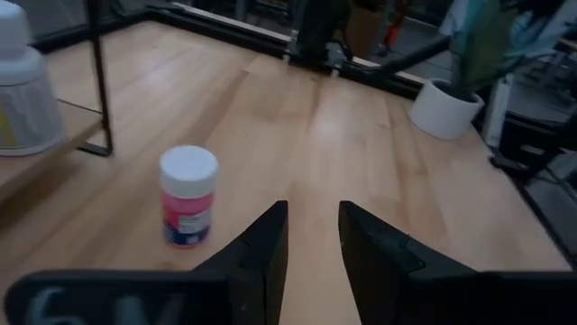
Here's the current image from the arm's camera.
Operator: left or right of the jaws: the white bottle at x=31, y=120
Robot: For the white bottle at x=31, y=120, it's left.
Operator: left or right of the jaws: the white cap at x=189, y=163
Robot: For the white cap at x=189, y=163, it's left.
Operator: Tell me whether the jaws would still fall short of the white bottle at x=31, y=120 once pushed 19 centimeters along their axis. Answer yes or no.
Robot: no
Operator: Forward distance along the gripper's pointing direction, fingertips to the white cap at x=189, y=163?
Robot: Approximately 90 millimeters.
